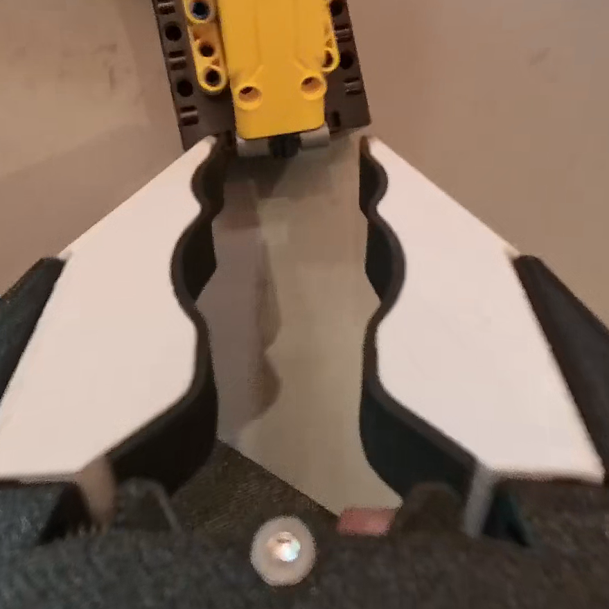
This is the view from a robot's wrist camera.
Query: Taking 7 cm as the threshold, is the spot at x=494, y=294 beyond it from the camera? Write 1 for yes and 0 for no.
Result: 1
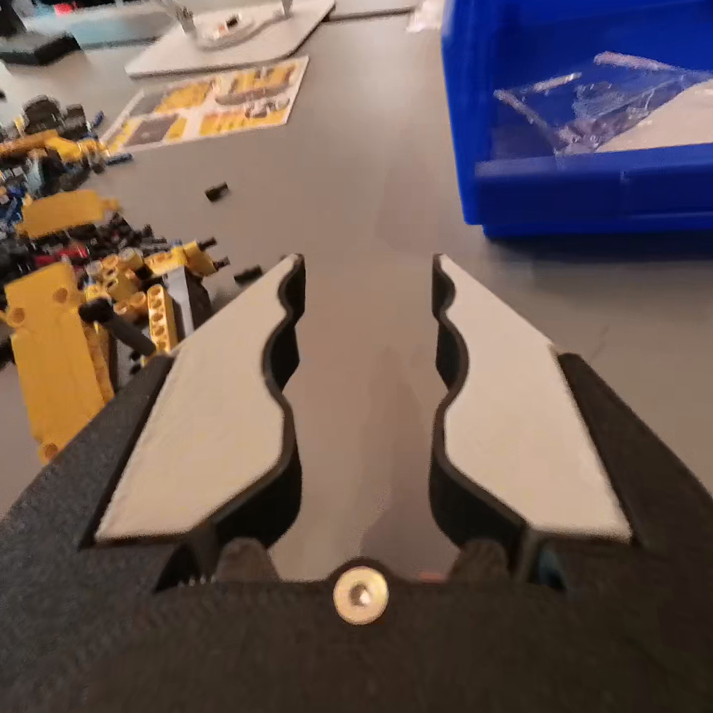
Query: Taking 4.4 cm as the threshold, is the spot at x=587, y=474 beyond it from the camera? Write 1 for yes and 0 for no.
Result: 1
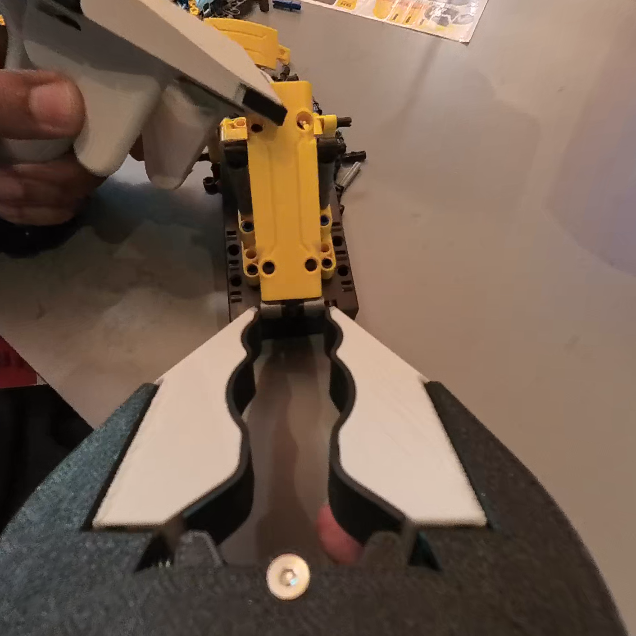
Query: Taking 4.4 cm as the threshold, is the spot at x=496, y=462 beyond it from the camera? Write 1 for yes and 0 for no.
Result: 1
